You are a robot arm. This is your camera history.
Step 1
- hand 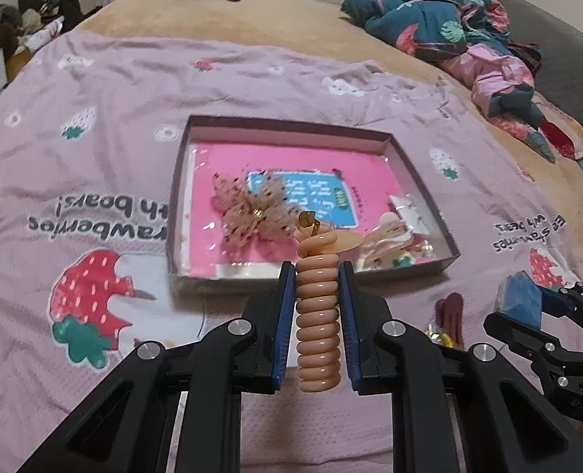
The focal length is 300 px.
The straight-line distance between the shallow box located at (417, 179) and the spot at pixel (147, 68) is 20 inches.
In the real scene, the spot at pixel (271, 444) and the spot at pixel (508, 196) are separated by 21 inches, point to point.
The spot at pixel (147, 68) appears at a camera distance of 17 inches.
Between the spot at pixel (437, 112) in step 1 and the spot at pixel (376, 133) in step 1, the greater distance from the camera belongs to the spot at pixel (437, 112) in step 1.
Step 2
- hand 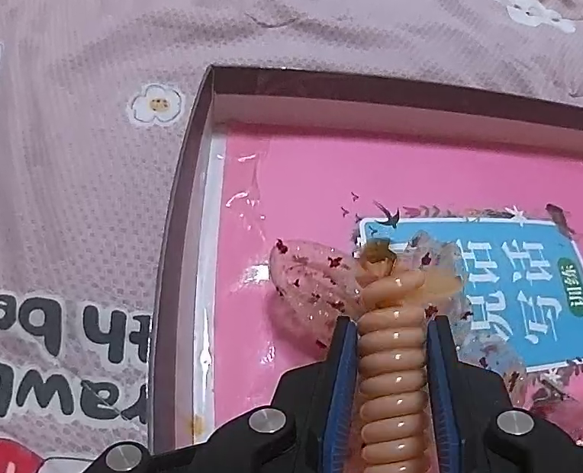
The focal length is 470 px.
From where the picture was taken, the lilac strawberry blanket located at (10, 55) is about 10 inches away.
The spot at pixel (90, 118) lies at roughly 9 inches from the camera.
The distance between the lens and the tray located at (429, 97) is 10 inches.
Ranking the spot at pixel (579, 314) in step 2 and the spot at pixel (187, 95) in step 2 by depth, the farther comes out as the spot at pixel (187, 95) in step 2.
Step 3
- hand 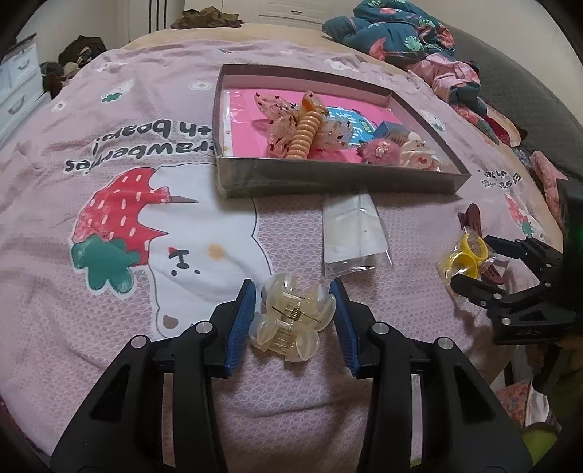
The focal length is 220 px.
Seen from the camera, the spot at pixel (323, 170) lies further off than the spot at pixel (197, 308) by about 2 inches.
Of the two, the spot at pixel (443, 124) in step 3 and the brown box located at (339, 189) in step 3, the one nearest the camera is the brown box located at (339, 189) in step 3.
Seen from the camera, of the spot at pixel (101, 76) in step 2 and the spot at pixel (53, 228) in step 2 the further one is the spot at pixel (101, 76) in step 2.
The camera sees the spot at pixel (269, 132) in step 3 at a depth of 7 inches.
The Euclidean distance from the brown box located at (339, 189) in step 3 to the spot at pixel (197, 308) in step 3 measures 5 inches.
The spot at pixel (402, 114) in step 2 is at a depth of 10 inches.
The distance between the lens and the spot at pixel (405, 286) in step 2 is 5 inches.
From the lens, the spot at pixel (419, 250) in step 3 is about 7 inches away.
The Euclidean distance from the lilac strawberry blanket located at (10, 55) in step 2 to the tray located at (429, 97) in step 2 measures 11 inches.
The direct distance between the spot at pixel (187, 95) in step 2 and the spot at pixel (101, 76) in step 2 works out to 2 inches.
